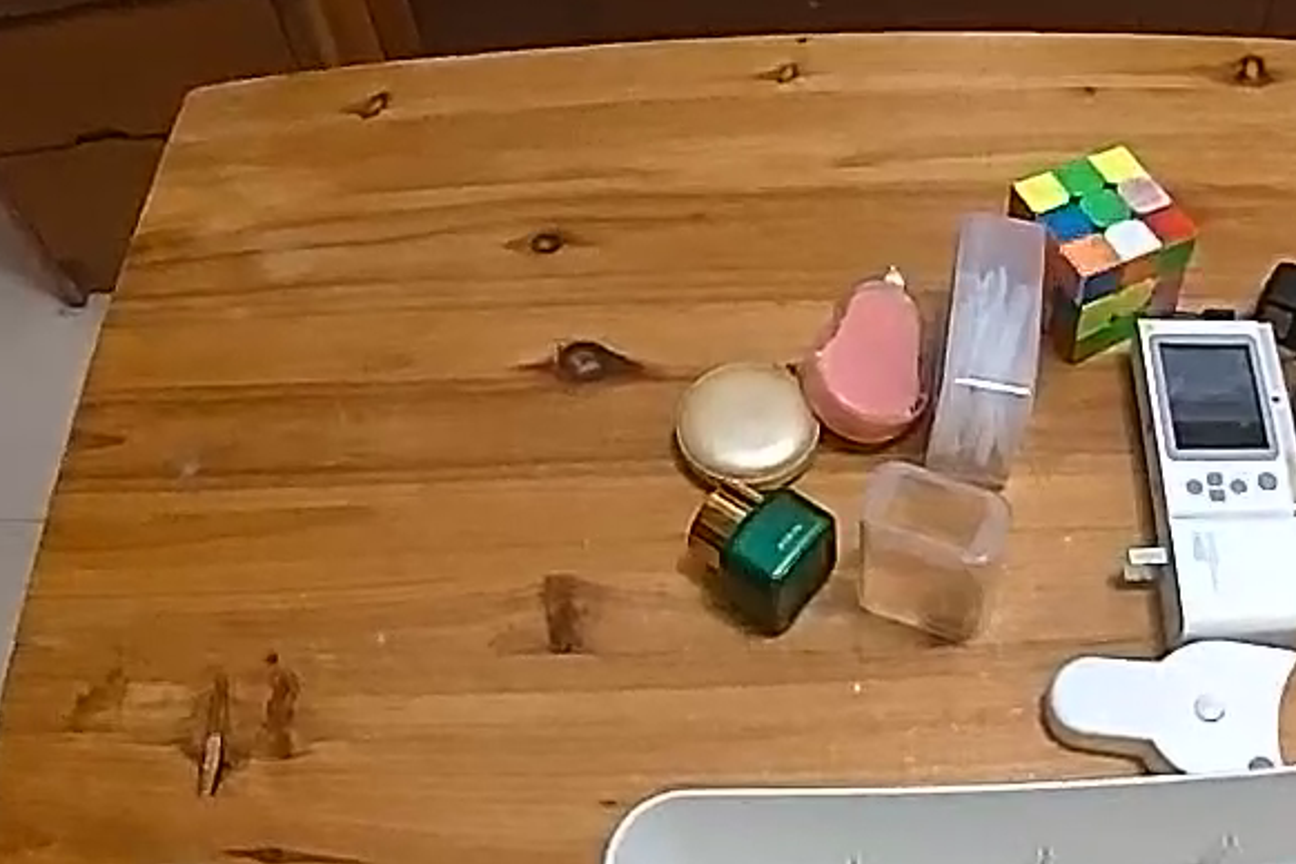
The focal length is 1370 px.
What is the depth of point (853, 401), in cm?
49.3
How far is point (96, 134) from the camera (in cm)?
115.6
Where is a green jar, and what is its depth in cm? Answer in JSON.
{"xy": [764, 553], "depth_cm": 44.5}
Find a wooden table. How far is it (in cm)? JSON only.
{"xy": [415, 252], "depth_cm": 56.3}
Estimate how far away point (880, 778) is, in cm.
44.2
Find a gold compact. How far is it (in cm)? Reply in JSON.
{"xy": [749, 424], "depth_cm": 49.2}
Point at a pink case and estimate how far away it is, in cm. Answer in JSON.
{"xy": [871, 364], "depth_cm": 50.2}
